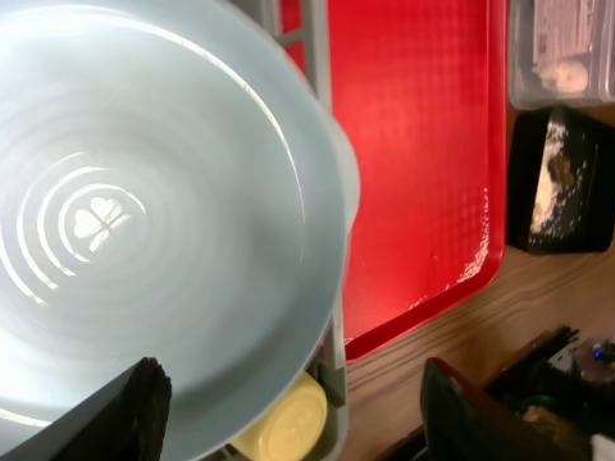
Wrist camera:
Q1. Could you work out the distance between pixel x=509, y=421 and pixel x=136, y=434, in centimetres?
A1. approx 6.8 centimetres

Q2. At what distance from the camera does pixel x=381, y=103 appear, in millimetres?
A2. I'd say 380 millimetres.

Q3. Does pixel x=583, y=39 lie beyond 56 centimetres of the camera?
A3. no

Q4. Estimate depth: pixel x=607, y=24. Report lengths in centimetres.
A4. About 39.8 centimetres.

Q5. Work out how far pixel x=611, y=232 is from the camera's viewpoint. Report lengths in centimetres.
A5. 64.8 centimetres from the camera.

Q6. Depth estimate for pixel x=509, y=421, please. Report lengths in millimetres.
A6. Close to 65 millimetres.

